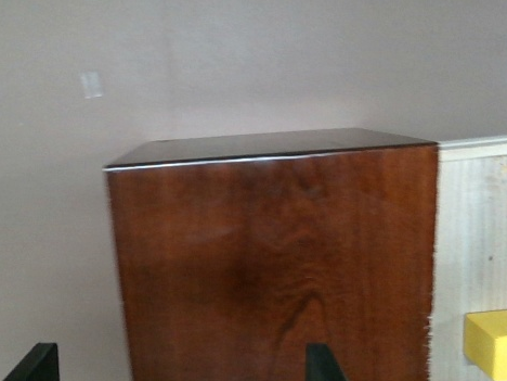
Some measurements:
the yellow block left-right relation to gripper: Right.
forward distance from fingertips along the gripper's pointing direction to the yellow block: 225 millimetres.
